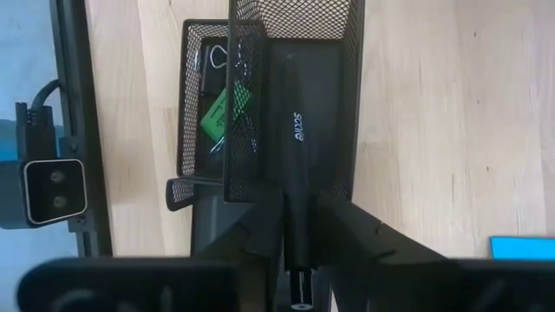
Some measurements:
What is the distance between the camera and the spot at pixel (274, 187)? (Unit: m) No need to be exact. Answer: 0.10
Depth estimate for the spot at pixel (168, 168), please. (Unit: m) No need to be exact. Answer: 0.23
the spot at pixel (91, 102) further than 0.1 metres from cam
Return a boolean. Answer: True
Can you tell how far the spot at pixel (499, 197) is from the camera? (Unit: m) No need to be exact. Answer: 0.20
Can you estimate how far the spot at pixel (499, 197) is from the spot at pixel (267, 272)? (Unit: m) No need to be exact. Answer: 0.21
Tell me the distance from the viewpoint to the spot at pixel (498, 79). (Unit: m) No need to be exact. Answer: 0.20
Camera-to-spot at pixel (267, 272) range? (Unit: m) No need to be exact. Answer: 0.06
